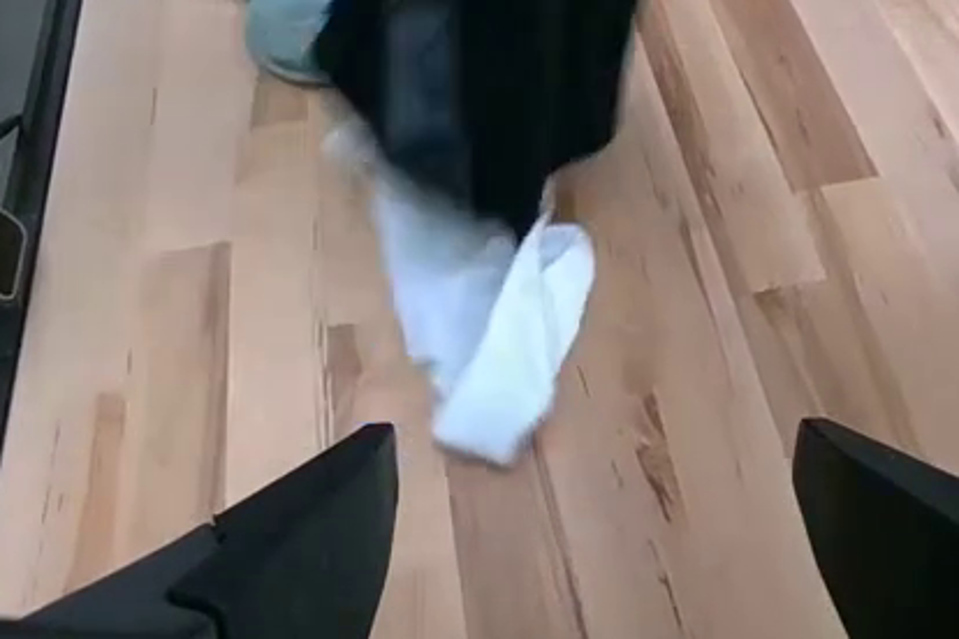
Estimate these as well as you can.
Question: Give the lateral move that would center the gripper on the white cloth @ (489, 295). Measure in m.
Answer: left by 0.032m

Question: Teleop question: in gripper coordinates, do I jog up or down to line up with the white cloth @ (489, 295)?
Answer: down

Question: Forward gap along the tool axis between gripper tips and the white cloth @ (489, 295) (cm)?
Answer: 20.9cm

